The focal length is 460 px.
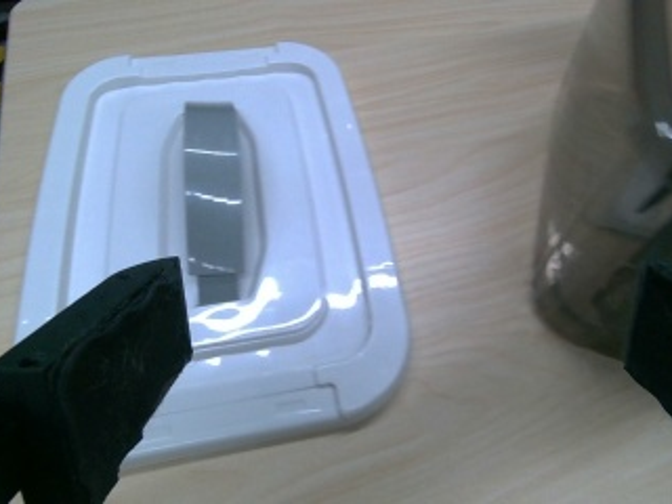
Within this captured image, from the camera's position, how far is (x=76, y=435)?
0.205 feet

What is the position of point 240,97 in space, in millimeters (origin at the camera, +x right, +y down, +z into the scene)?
(-59, -96, 289)

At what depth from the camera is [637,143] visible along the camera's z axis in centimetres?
11.1

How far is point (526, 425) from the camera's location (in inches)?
7.52

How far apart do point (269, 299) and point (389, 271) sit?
0.058 m

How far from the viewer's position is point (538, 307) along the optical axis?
219mm

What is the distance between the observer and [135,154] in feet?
0.873

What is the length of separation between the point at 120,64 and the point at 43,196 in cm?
10.4

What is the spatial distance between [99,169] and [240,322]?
0.423 ft

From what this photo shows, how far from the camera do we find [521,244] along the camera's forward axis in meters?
0.238

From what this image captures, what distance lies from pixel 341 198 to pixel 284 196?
0.030 m

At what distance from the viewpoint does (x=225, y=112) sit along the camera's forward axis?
0.230 meters

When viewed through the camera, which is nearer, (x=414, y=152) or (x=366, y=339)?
(x=366, y=339)

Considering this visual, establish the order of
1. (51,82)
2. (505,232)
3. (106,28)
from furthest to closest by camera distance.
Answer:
(106,28) > (51,82) > (505,232)

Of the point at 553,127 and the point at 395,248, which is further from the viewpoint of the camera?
the point at 553,127

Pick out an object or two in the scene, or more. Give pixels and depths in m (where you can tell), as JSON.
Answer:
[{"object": "clear box", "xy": [645, 198]}, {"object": "white lid", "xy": [215, 242], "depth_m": 0.203}]

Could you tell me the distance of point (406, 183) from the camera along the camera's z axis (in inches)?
10.15

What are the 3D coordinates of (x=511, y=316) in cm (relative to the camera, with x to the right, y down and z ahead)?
(8.6, 3.1, 21.7)
